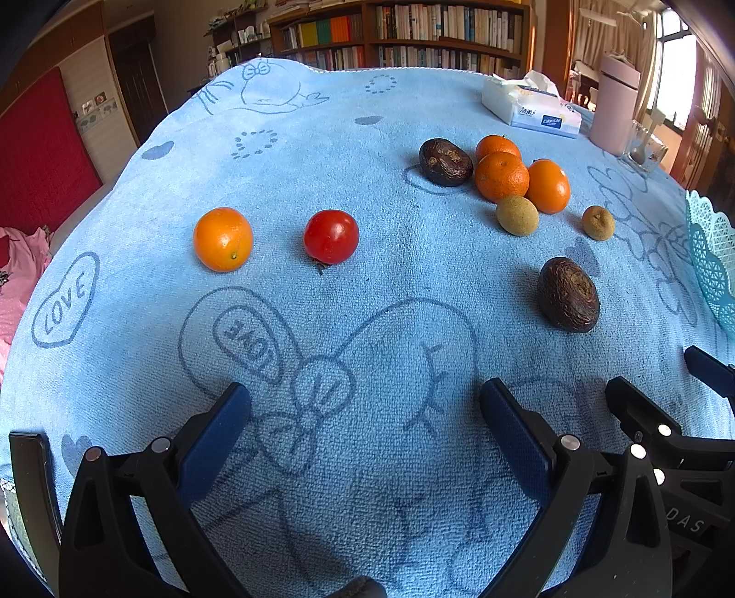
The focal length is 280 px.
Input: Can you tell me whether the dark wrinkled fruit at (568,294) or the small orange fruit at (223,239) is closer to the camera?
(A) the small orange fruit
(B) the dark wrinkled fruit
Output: B
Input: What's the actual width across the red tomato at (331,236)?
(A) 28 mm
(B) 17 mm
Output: A
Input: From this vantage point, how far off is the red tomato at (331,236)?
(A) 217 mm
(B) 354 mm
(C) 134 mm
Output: C
